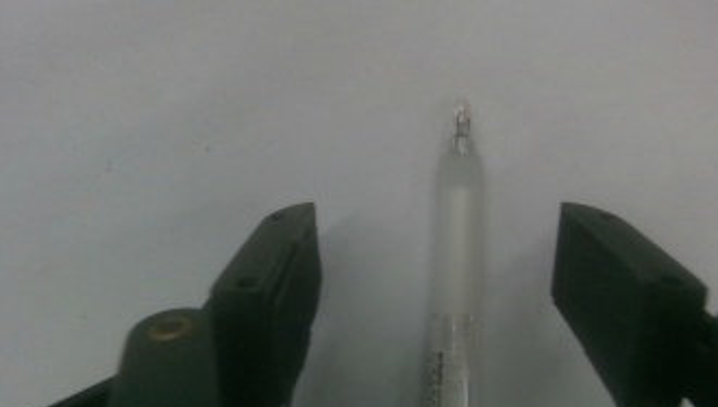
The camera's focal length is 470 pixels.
depth of the spot at column 655, row 294
(Unit: cm)
Roughly 6.6 cm

depth of the spot at column 525, row 384
(Unit: cm)
Roughly 11.1 cm

depth of the spot at column 142, row 301
(Unit: cm)
Roughly 11.8 cm

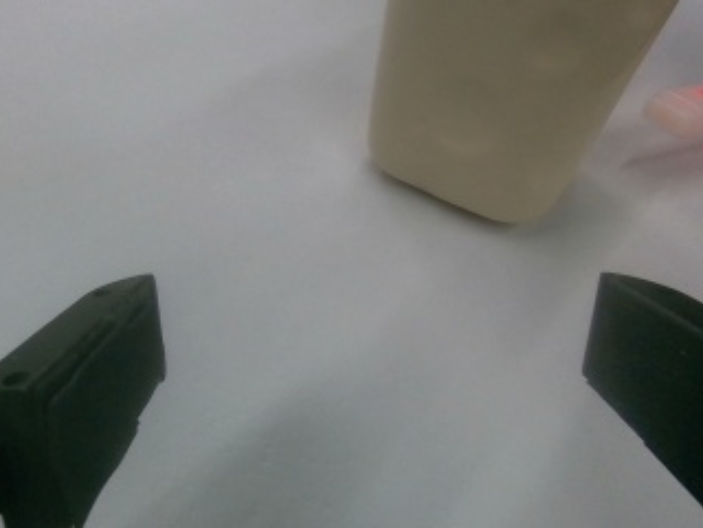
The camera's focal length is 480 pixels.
depth of the spot at column 660, row 163
(Unit: cm)
Roughly 24.0 cm

depth of the cup near column 510, row 100
(Unit: cm)
Roughly 15.3 cm

depth of the spot at column 372, row 498
(Unit: cm)
Roughly 12.8 cm

